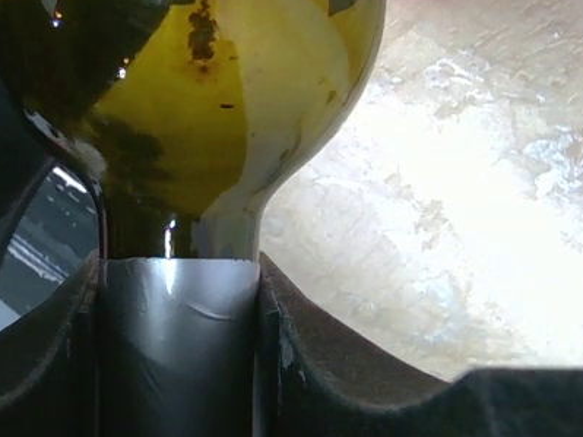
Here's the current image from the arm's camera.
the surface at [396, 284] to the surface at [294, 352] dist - 9 in.
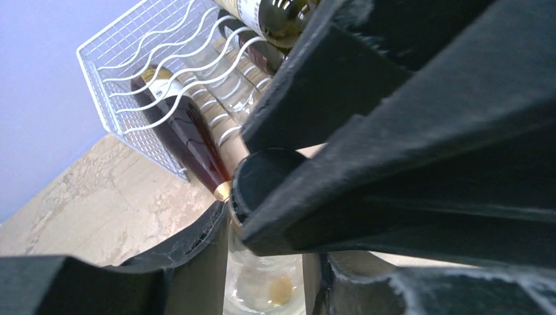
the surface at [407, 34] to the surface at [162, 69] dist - 18 in.
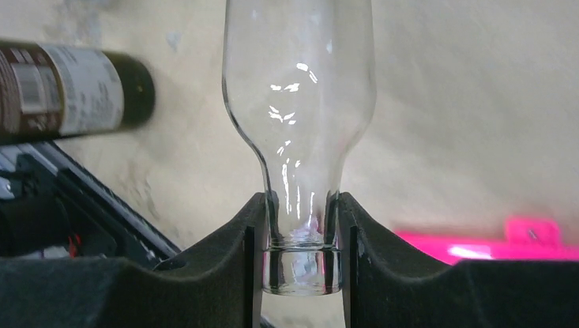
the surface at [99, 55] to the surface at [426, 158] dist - 10 in.
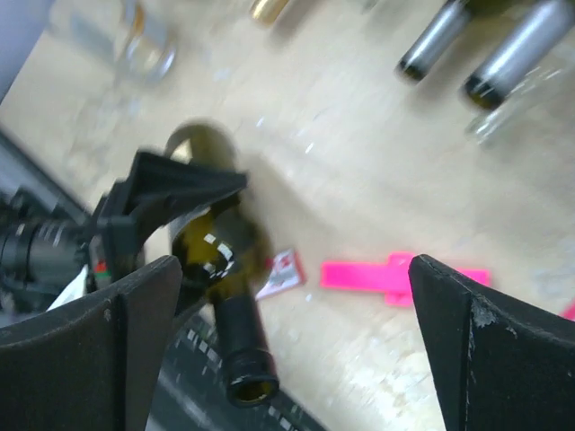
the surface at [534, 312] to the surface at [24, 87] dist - 29 in.
